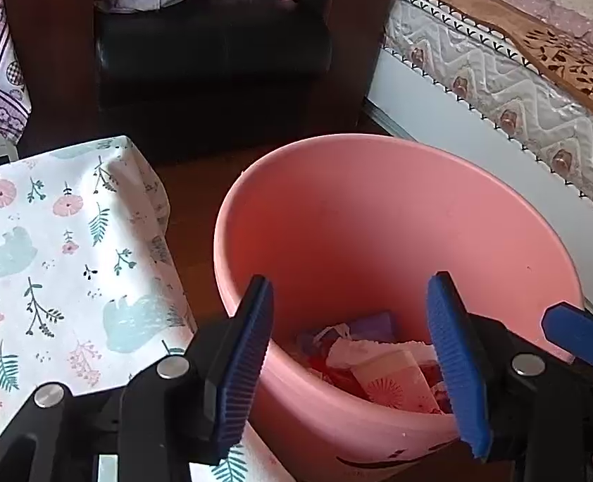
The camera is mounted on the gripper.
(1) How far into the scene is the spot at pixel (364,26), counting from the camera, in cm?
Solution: 99.3 centimetres
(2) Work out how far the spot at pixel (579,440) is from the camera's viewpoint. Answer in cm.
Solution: 5.7 centimetres
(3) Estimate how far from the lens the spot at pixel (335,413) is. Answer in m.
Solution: 0.171 metres
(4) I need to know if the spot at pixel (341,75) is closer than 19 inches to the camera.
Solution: No
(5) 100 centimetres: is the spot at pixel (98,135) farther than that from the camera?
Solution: No
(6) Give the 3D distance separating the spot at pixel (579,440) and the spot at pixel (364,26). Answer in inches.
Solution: 43.5 inches
